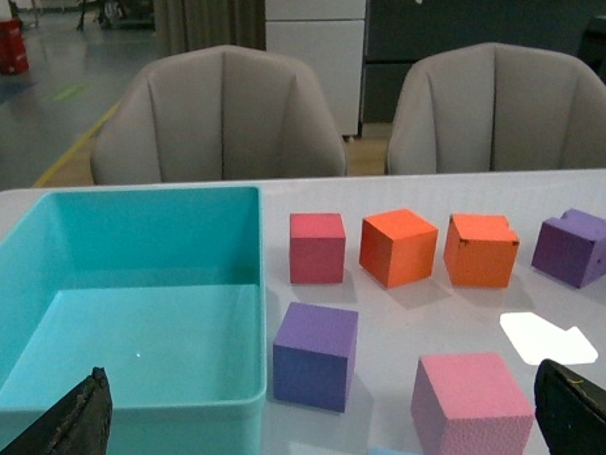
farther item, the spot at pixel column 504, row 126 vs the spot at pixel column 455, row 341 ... The spot at pixel column 504, row 126.
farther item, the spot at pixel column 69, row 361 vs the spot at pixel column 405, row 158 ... The spot at pixel column 405, row 158.
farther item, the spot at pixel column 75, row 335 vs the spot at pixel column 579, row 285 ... The spot at pixel column 579, row 285.
